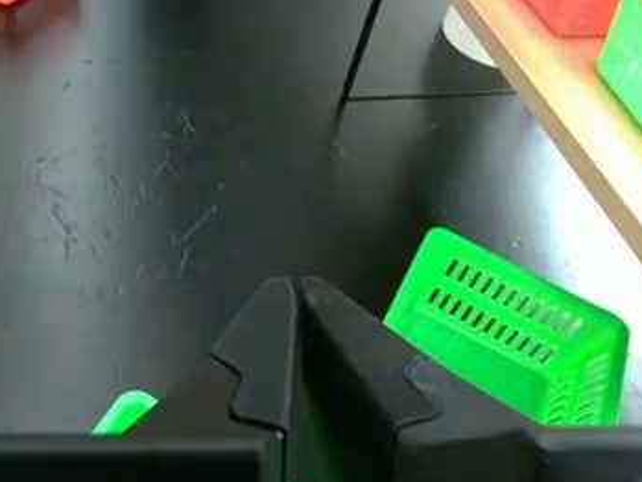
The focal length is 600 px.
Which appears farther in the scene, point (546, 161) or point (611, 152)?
point (546, 161)

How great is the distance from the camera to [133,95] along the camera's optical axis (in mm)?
423

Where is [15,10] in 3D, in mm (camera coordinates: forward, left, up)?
(448, 242, 183)

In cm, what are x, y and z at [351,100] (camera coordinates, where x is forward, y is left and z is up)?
(47.3, -2.2, 10.9)

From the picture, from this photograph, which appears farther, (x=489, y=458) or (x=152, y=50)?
(x=152, y=50)

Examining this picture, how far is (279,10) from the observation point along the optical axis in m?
0.523

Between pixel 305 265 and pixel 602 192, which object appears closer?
pixel 602 192

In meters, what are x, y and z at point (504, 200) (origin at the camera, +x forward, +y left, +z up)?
(0.445, -0.128, 0.029)

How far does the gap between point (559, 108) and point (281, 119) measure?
211 mm

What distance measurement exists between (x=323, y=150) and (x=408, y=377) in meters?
0.369

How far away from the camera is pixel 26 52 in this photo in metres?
0.423

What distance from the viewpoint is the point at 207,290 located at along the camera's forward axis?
34.4cm

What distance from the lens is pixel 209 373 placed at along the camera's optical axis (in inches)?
2.81

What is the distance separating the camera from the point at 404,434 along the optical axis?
0.063 meters

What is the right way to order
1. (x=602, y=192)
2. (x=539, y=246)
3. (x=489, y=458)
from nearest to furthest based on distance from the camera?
1. (x=489, y=458)
2. (x=602, y=192)
3. (x=539, y=246)

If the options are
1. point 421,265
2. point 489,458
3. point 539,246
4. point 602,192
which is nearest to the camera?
point 489,458

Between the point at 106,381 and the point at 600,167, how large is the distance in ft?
0.812

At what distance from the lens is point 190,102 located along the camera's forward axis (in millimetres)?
431

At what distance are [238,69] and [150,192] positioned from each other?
144 millimetres

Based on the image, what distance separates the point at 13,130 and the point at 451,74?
34.9cm

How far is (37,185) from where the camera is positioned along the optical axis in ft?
1.174

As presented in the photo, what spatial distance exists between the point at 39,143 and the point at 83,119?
0.120 feet

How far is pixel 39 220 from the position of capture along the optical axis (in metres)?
0.344
